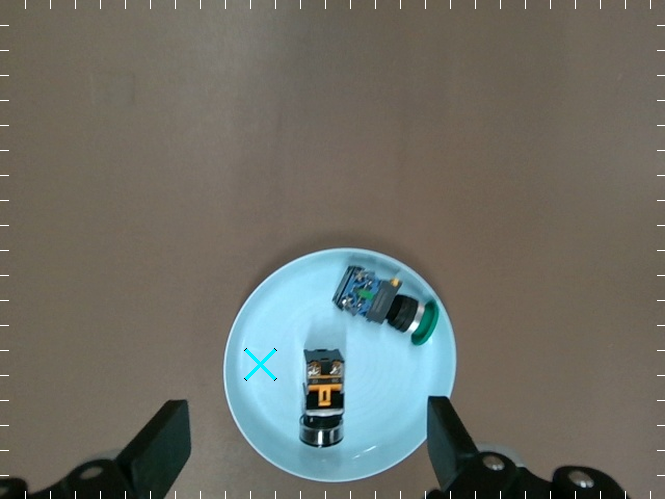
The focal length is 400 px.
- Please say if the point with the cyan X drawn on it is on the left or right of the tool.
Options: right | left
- left
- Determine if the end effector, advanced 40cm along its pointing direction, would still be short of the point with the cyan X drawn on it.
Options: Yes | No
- No
